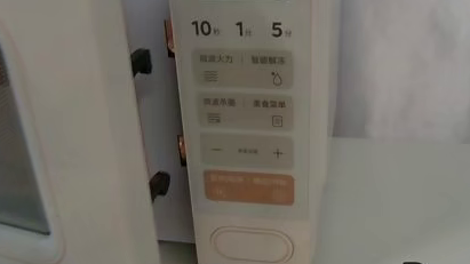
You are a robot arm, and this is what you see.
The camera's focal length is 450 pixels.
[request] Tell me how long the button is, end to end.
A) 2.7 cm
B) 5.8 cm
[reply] B
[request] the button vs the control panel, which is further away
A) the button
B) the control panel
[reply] A
